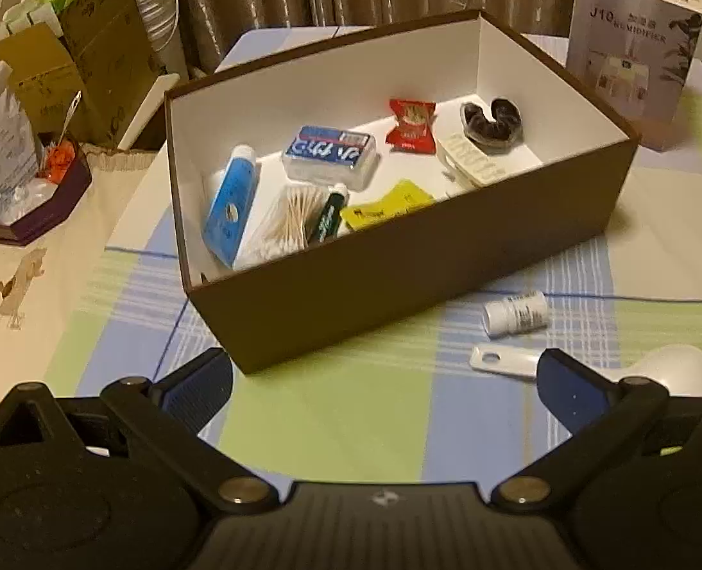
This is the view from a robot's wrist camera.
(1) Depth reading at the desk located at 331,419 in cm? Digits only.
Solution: 33.2
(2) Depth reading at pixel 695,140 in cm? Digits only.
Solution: 45.0
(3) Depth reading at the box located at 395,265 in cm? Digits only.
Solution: 31.3
